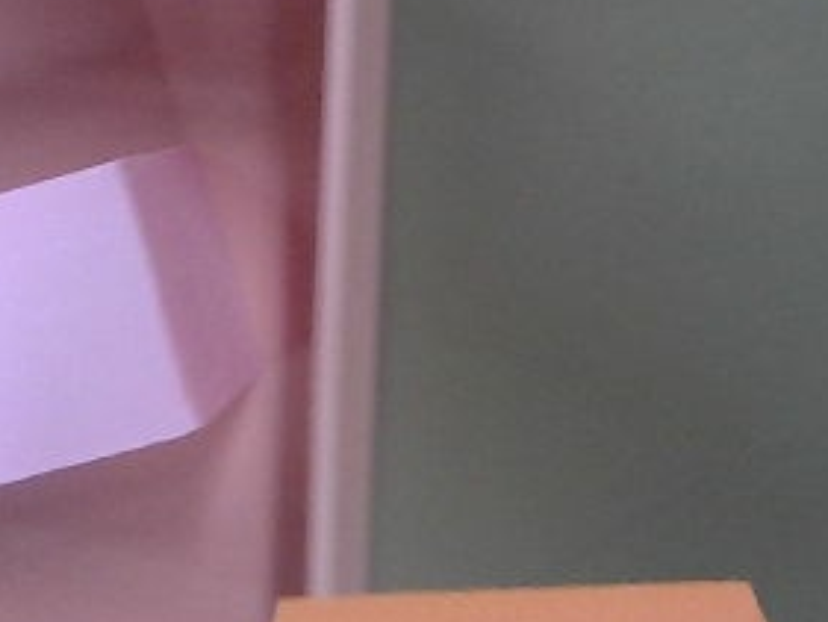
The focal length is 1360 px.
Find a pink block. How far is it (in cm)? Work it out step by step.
Location: (72, 319)
Opposite edges: (32, 186), (112, 452)
Span in pixels = √((112 - 32)² + (452 - 186)²) = 278 px
Actual span ≈ 6.3 cm
Distance from the camera = focal length · actual span / span in pixels = 1360 · 6.3 / 278 = 30.8 cm
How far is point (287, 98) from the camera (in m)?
0.357
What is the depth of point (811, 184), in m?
0.344
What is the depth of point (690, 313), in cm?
35.0
